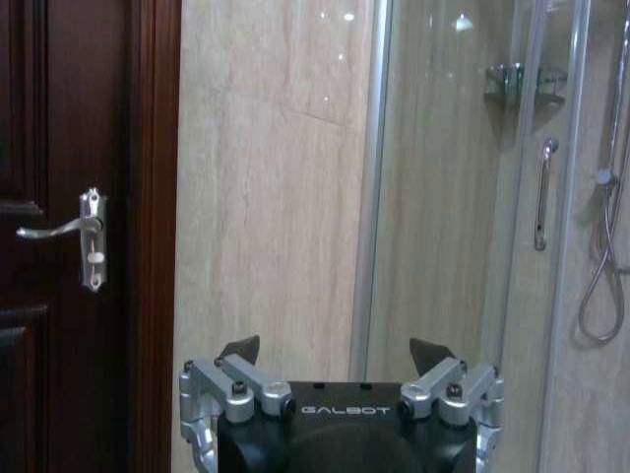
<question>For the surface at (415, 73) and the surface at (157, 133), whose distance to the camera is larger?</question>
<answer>the surface at (415, 73)</answer>
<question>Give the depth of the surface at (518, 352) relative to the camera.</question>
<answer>643 mm</answer>
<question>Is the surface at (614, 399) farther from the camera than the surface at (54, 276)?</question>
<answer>yes</answer>
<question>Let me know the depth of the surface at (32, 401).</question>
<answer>592 mm</answer>
